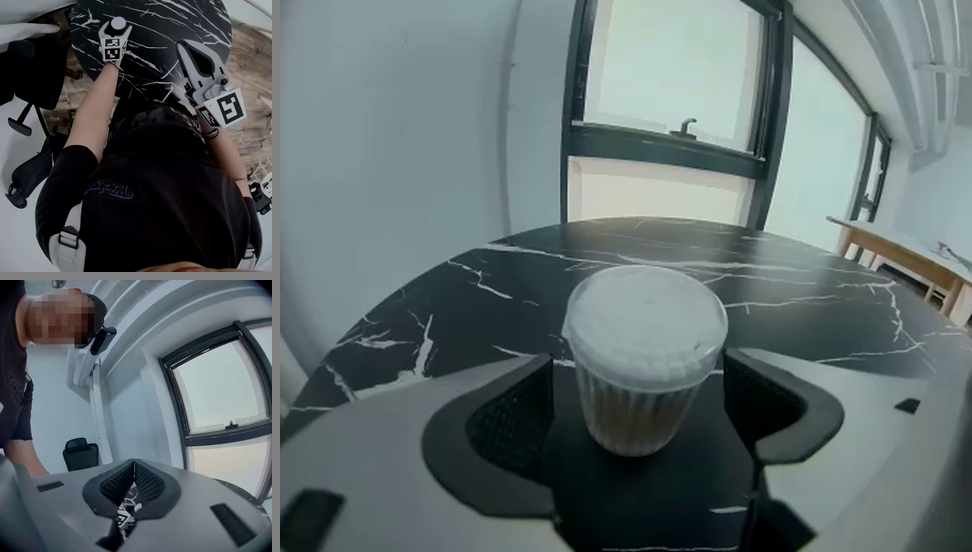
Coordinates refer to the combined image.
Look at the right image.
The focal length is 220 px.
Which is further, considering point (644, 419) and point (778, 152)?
point (778, 152)

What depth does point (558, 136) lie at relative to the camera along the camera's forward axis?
310mm

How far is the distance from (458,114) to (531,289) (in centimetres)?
31.9

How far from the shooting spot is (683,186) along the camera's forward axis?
31.06 inches

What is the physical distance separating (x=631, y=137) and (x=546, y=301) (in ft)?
2.017

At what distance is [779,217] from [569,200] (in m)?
1.129

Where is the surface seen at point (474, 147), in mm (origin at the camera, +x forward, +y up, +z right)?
(277, 199, -248)

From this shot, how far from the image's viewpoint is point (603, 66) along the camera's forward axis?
0.506 meters

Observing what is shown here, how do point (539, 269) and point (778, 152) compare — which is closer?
point (539, 269)

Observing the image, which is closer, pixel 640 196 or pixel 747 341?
pixel 747 341

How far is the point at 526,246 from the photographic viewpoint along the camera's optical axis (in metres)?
0.290

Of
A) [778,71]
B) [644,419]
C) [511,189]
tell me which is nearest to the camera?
[644,419]

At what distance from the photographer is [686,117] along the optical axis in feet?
2.199

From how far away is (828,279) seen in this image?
0.852ft

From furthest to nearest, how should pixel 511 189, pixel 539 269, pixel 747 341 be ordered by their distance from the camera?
pixel 511 189 > pixel 539 269 > pixel 747 341

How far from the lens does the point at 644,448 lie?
0.114 metres

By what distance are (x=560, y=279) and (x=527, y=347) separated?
9.2cm

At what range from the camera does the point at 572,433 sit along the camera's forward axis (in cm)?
11.4

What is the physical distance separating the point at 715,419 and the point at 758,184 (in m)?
1.050

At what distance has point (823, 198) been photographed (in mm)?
1134

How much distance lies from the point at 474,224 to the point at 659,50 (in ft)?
2.605

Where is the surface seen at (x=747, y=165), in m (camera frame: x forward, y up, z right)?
(0.778, 0.468, 0.520)

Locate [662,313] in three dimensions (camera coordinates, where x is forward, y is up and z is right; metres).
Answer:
(0.093, -0.016, 0.015)
